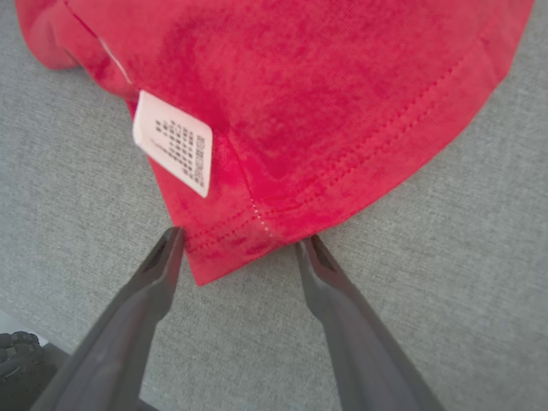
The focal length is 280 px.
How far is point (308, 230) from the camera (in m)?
0.092
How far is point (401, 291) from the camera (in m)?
0.093
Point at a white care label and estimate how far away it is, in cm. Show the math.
Position in the image: (173, 142)
Edge pixels: (136, 109), (211, 165)
Size in the image = sqrt((211 - 136)^2 + (165 - 109)^2) = 94 px
Actual size ≈ 2.6 cm
Depth = focal length * actual size / size in the image = 280 * 2.6 / 94 = 7.7 cm
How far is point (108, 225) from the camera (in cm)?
11.6
